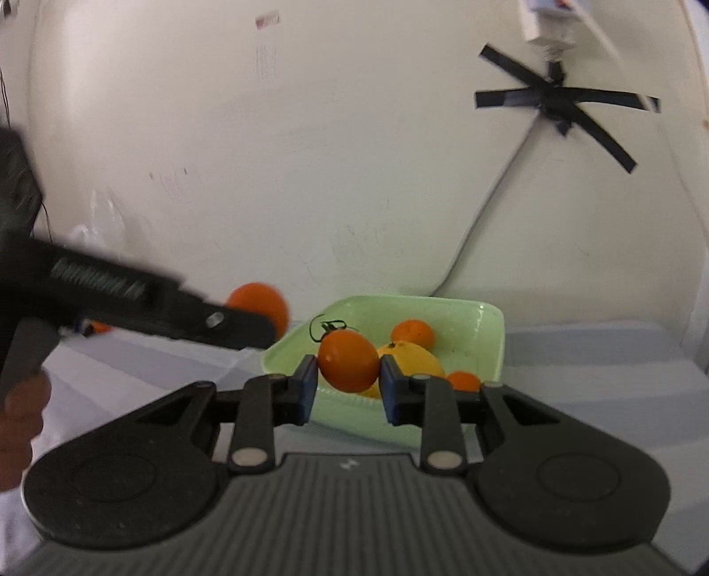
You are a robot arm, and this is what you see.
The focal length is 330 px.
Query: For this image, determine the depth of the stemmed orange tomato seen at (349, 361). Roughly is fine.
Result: 13 centimeters.
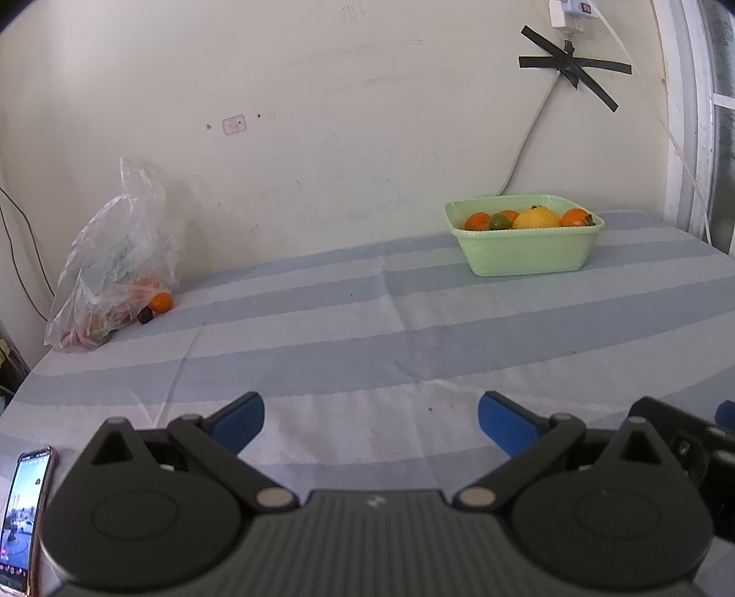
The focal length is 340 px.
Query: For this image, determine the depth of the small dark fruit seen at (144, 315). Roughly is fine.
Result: 39 centimeters.
